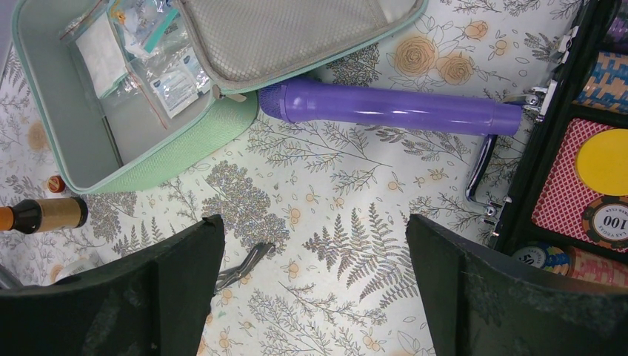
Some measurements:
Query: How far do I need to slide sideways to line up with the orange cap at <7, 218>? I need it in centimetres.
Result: Left: 36.6 cm.
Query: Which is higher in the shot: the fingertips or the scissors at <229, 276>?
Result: The fingertips.
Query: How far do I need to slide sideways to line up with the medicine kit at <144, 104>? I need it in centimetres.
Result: Left: 21.9 cm.
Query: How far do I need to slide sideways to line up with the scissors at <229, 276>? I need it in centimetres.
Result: Left: 10.2 cm.
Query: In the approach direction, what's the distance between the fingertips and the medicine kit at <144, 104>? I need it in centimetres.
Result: 25.3 cm.
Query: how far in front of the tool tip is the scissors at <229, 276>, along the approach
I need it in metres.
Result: 0.075 m.
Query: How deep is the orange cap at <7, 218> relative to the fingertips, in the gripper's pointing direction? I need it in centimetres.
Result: 12.6 cm.
